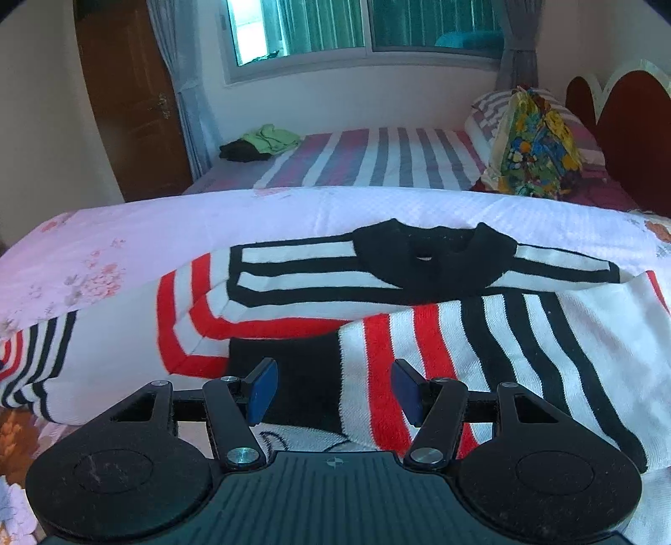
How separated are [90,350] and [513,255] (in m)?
0.408

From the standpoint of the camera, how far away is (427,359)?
6.99 inches

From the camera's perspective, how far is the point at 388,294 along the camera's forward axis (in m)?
0.234

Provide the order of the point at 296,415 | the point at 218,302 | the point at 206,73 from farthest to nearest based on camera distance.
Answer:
1. the point at 206,73
2. the point at 218,302
3. the point at 296,415

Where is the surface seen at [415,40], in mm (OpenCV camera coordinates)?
(419, -1323, 1221)

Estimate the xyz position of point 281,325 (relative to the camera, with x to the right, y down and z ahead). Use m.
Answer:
(-0.039, 0.025, 0.221)

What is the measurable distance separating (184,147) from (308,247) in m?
1.843

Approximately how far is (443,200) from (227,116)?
1684 mm

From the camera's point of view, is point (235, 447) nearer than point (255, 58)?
Yes

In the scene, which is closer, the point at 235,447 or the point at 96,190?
the point at 235,447

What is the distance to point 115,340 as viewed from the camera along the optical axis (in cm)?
23.3

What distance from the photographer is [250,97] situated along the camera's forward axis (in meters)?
1.466

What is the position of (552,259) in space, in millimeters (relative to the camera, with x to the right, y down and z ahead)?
(203, -29, 241)

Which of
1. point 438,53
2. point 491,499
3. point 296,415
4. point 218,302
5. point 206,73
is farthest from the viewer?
point 206,73

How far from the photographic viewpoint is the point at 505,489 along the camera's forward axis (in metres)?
0.042

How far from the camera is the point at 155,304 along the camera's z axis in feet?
0.834

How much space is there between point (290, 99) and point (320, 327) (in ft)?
5.434

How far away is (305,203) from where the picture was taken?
14.72 inches

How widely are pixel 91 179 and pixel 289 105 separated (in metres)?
1.589

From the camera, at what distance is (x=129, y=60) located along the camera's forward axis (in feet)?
4.029

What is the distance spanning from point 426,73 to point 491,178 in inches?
32.04

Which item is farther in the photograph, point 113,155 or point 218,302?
point 113,155

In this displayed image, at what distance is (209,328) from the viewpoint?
225mm
